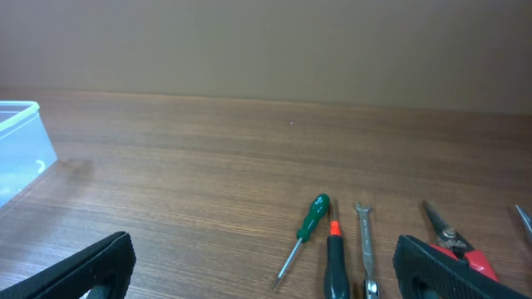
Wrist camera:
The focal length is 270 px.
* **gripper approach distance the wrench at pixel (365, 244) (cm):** 15.1
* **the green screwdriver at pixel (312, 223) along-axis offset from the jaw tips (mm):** 174
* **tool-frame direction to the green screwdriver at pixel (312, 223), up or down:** down
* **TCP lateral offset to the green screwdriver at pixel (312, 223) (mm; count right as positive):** 55
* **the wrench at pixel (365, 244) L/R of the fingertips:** right
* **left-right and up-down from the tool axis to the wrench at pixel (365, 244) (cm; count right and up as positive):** [11.0, -14.5]
